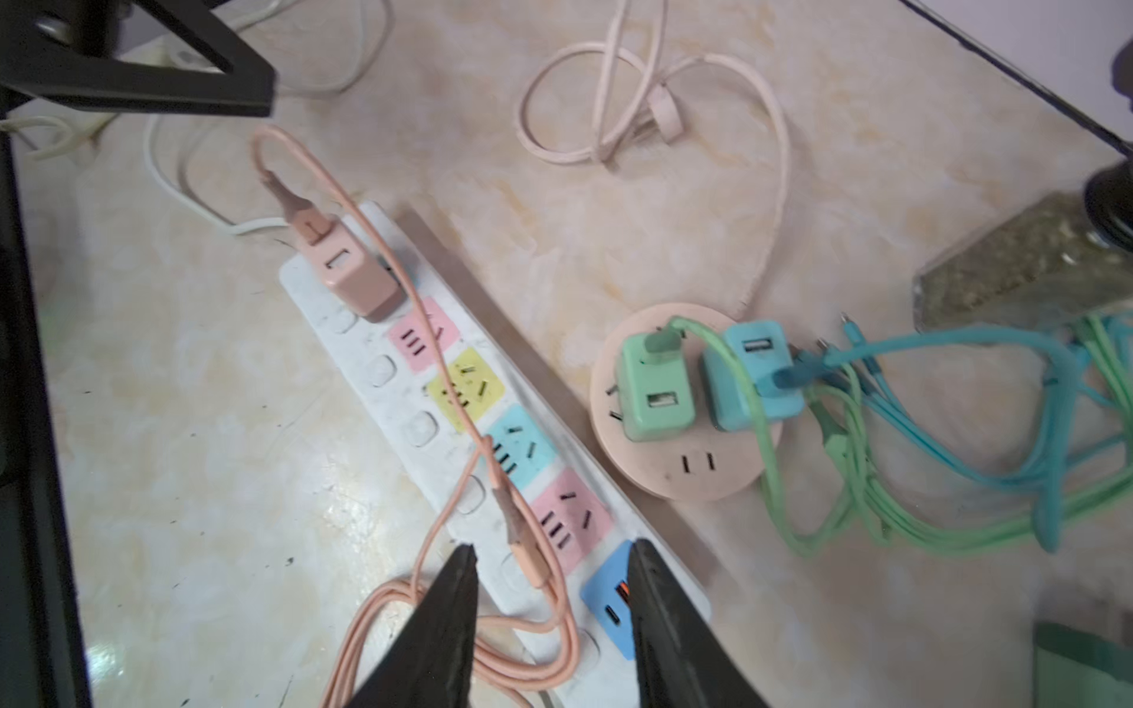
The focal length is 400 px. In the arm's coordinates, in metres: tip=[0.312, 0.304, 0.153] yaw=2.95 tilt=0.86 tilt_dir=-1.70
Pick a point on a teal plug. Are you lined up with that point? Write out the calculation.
Teal plug: at (655, 389)
Going straight down, the gripper lands at: (560, 535)
Error right in the picture ≈ 0.042 m
Error up in the picture ≈ 0.054 m
Picture right, in the arm's axes = (cos(yaw), sin(yaw)) = (cos(2.95), sin(2.95)) = (-0.982, 0.190)
Picture up, in the arm's axes = (-sin(yaw), cos(yaw)) = (-0.190, -0.982)
Move = error right · picture right + error up · picture up = 0.042 · (-0.982, 0.190) + 0.054 · (-0.190, -0.982) = (-0.052, -0.045) m
New position = tip + move = (0.312, 0.304) + (-0.052, -0.045) = (0.260, 0.259) m
Length of the move = √((-0.052)² + (-0.045)²) = 0.069 m
Lined up (within 0.02 m)? 0.069 ≥ 0.02, so no
